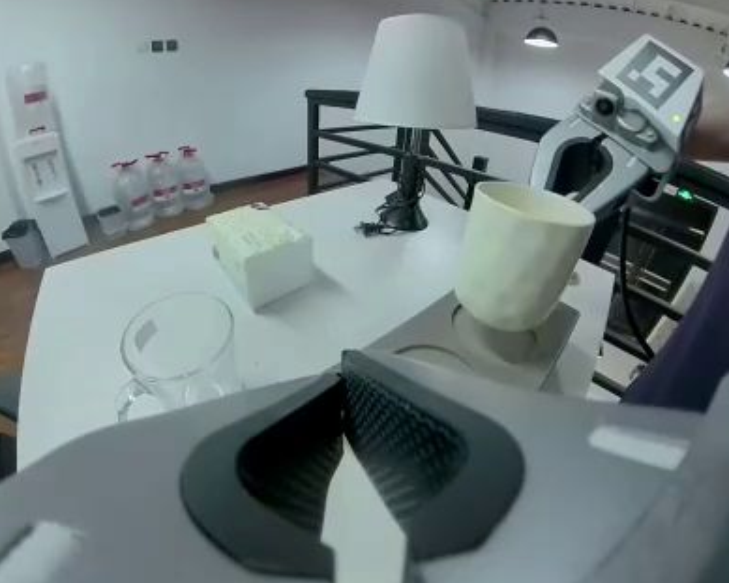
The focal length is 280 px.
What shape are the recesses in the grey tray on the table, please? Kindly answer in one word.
Round

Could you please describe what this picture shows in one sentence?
A gripper's dark jaws are in the foreground before a white table holding a clear glass mug, a box, a lamp and a grey tray, with a cream cup above the tray, another robotic gripper nearby, and a water dispenser and large bottles by the wall.

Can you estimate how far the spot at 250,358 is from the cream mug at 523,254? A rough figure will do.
About 0.3 m, straight-line.

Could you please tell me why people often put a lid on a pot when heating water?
A lid traps heat and steam, so the water comes to a boil faster.

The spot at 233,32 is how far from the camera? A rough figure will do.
Approximately 1.6 m.

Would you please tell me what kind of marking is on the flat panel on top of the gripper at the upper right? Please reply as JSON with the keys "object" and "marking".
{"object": "gripper panel", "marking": "black and white square marker"}

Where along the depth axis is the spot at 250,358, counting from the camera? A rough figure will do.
Looks like 0.3 m.

